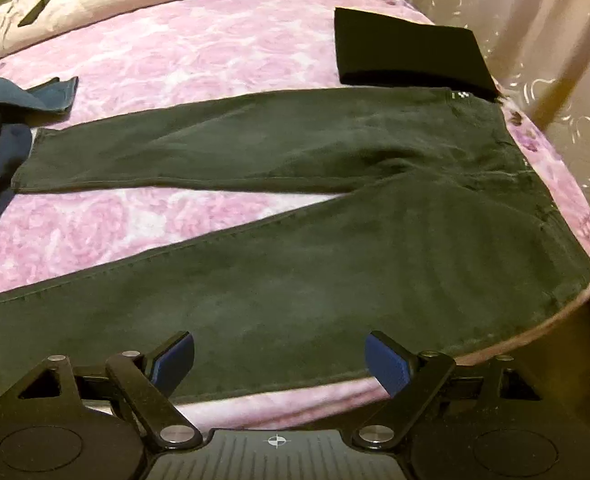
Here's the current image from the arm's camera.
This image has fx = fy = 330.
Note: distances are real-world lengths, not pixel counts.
[INFO] pixel (429,95) / pixel (195,246) distance: 18.2 inches
[INFO] farther from lens, pixel (429,95) or pixel (195,246): Pixel (429,95)
[INFO] pixel (39,67) distance to camera: 23.9 inches
[INFO] pixel (245,350) vs pixel (476,182) nearer camera: Pixel (245,350)
[INFO] pixel (62,328) depth: 13.0 inches
